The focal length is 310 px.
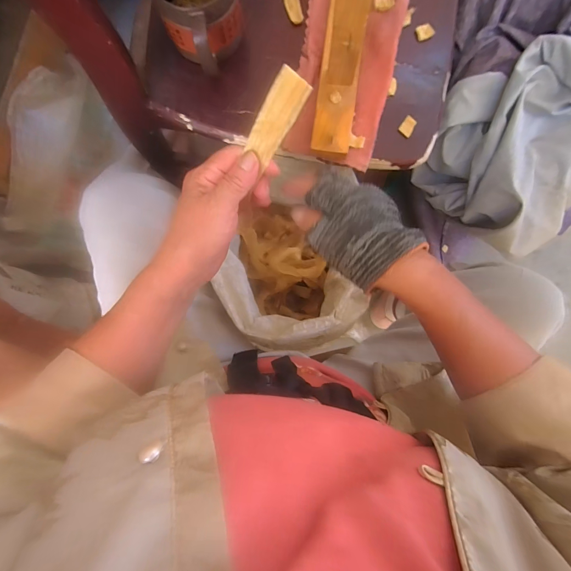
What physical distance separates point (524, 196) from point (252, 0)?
483mm

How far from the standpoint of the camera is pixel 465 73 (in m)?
0.498

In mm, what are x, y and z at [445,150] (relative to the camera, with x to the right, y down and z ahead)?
(279, -236, 548)

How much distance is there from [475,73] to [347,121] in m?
0.282

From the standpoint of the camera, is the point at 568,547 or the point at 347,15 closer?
the point at 568,547

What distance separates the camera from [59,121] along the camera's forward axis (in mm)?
602

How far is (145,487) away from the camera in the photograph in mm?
144

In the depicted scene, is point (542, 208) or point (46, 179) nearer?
point (542, 208)

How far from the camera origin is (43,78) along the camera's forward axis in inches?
25.79

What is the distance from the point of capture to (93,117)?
0.672 metres

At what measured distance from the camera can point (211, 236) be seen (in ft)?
0.811

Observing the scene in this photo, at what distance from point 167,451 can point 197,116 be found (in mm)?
394

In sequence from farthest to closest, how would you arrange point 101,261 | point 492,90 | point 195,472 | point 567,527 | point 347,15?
point 492,90 > point 101,261 > point 347,15 > point 567,527 > point 195,472

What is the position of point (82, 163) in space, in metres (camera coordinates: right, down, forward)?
(-0.439, -0.263, 0.680)

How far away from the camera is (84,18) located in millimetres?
286

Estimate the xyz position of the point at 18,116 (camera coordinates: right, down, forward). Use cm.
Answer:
(-51.1, -32.4, 60.2)

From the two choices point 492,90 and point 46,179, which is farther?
point 46,179

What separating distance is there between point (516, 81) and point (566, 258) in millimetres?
942

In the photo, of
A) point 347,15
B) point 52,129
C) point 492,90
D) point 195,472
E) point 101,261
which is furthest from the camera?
point 52,129

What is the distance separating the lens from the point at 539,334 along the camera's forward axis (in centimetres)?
36.5

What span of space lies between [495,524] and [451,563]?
45mm

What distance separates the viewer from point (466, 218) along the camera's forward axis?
22.70 inches

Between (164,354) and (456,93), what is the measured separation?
22.44 inches
